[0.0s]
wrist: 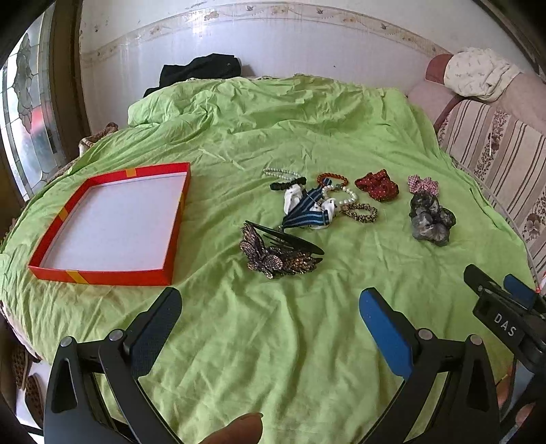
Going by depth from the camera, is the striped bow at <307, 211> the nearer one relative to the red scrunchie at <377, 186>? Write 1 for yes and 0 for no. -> 1
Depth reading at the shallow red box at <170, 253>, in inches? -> 8.9in
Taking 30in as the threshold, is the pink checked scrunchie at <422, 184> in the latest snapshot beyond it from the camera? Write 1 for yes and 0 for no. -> 0
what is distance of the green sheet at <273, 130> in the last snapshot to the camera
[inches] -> 21.9in
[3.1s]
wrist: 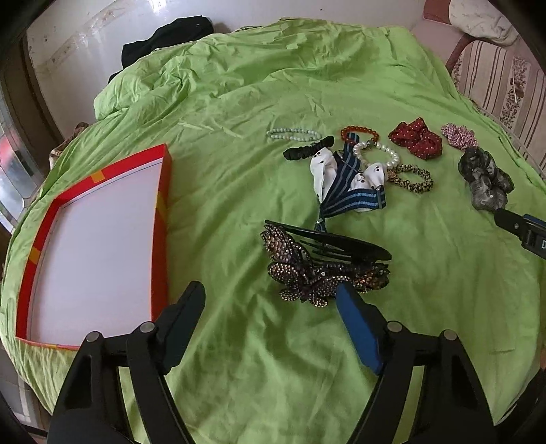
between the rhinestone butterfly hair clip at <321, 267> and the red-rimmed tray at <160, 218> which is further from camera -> the red-rimmed tray
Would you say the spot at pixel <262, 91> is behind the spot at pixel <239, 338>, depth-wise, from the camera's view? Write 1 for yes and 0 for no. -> 1
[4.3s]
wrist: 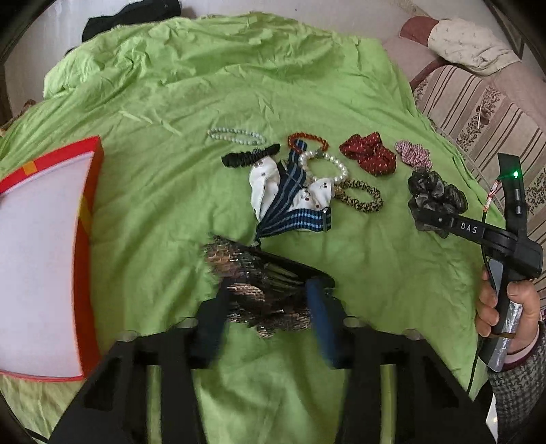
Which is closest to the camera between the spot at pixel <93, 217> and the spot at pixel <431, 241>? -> the spot at pixel <93, 217>
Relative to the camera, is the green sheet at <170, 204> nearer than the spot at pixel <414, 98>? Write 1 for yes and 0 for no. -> 1
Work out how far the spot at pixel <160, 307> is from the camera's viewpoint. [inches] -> 4.7in
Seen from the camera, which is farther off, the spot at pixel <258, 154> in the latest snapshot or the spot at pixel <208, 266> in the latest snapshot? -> the spot at pixel <258, 154> in the latest snapshot
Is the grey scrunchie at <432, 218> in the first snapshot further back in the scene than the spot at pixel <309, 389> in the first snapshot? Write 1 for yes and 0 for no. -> 1
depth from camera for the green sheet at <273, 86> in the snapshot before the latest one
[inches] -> 15.5in
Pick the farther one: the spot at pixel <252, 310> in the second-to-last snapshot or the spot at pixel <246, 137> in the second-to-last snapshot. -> the spot at pixel <246, 137> in the second-to-last snapshot
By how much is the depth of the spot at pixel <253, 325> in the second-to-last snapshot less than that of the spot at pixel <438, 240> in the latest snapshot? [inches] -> 3.3in
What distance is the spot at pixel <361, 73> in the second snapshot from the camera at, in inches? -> 15.5in
